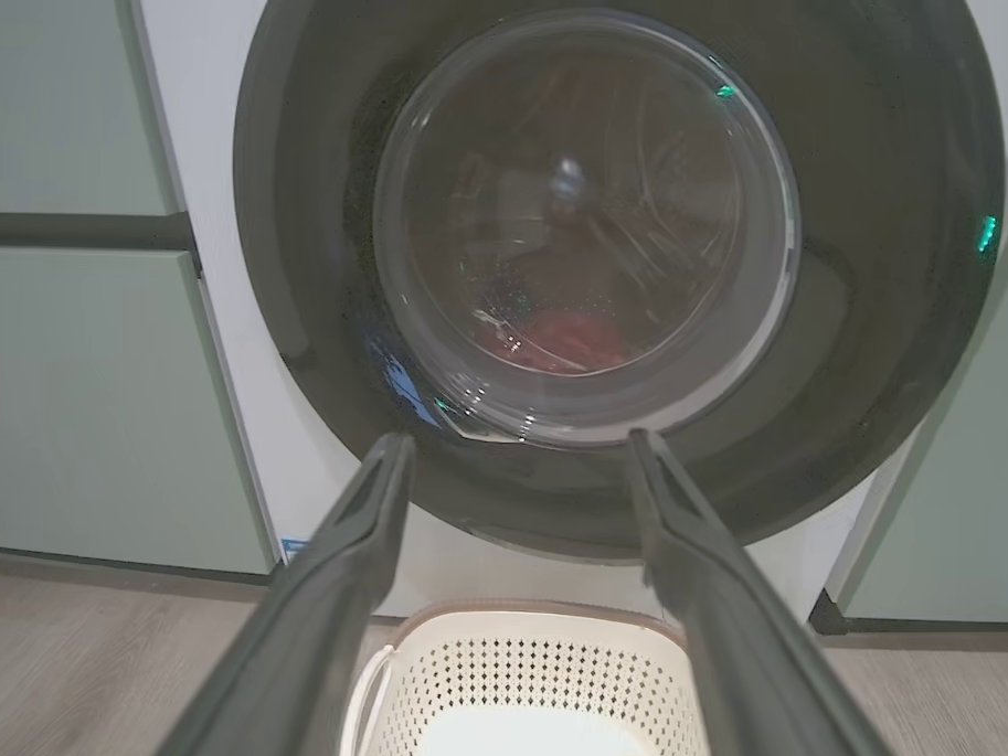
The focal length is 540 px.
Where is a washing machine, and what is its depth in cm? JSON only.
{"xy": [584, 222], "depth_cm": 42.8}
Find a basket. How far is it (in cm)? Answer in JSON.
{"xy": [524, 699], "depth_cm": 57.5}
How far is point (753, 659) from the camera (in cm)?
6.1
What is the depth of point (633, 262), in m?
0.438
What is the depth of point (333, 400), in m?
0.464
